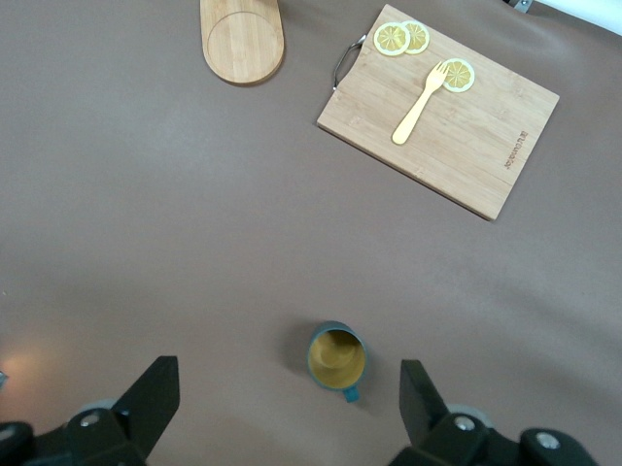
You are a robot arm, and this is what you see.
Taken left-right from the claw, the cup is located 1.8 inches right.
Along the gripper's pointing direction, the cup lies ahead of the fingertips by 15.2 inches.
